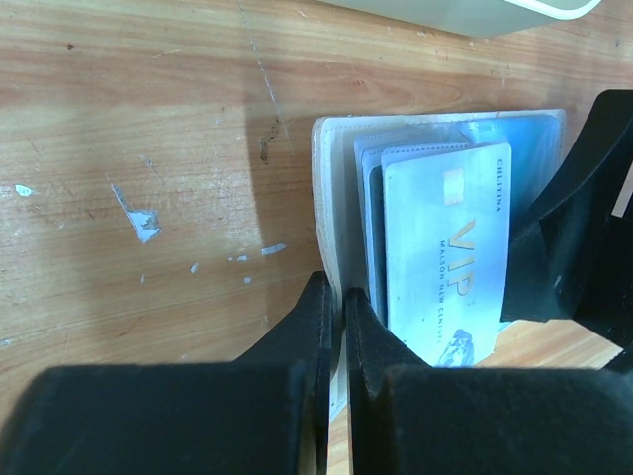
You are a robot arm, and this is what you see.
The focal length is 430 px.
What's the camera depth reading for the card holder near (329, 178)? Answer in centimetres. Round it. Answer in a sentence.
Measured from the camera, the card holder near (329, 178) is 12 cm away.
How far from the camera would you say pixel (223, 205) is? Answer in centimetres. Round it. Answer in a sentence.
The z-distance from the camera to pixel (223, 205) is 14 cm.
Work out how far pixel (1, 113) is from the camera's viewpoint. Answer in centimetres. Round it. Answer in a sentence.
Seen from the camera, pixel (1, 113) lies at a depth of 11 cm.
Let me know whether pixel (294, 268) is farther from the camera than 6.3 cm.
Yes
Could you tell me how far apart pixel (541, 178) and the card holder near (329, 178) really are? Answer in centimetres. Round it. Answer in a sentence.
The straight-line distance between pixel (541, 178) and the card holder near (329, 178) is 13 cm.
